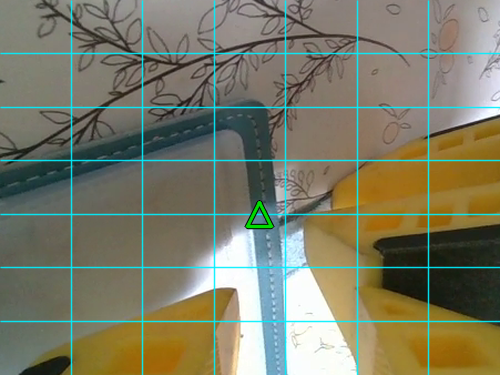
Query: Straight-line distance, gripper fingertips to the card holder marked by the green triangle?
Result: 0.030 m.
